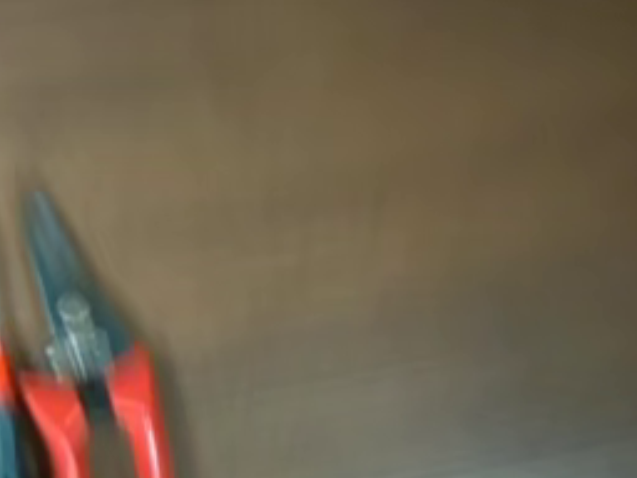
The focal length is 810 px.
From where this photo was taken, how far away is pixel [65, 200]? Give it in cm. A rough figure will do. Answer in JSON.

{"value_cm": 32}

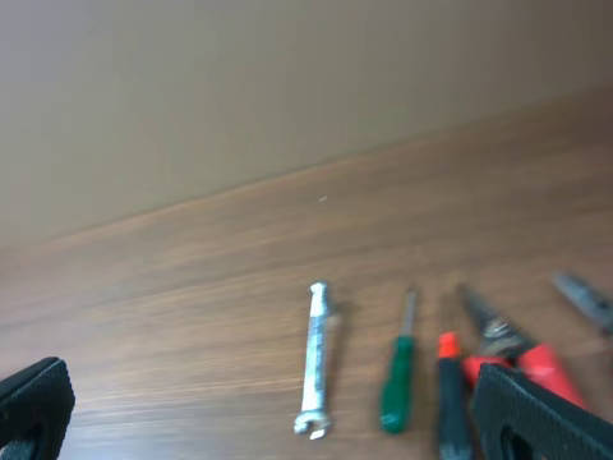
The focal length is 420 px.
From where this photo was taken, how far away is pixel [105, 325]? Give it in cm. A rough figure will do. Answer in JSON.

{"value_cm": 45}

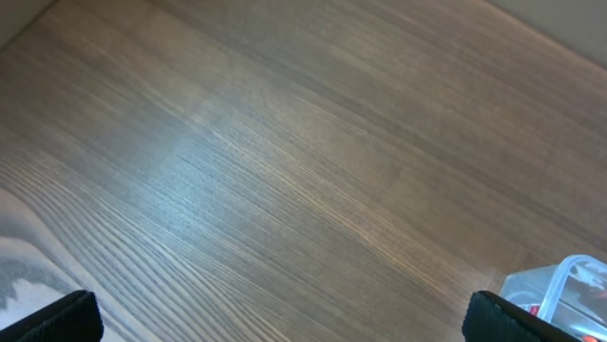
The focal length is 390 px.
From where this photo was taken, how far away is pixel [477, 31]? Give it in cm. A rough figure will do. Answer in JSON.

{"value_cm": 52}

